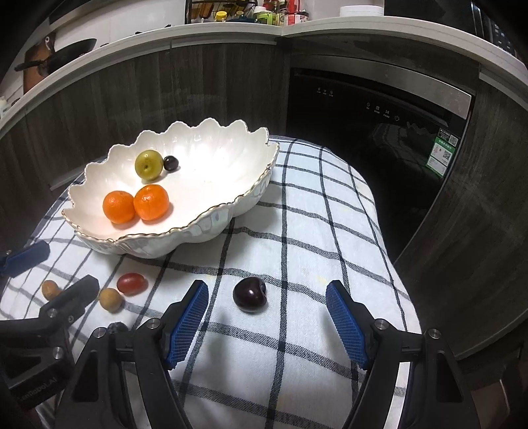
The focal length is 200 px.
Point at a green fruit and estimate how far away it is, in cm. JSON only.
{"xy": [149, 161], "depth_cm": 25.7}
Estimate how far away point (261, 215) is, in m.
0.237
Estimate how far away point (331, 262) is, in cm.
18.5
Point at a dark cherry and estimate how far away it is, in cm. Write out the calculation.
Location: (250, 298)
Opposite edges: (248, 277), (251, 312)
Size in pixels = √((251 − 248)² + (312 − 277)²) = 35 px
Physical size ≈ 2.7 cm
Distance from the camera = focal length × physical size / size in pixels = 200 × 2.7 / 35 = 15.4 cm
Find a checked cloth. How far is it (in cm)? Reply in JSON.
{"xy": [277, 368], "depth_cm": 11.8}
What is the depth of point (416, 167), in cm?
31.7
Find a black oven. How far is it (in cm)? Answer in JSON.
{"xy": [395, 122], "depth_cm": 32.4}
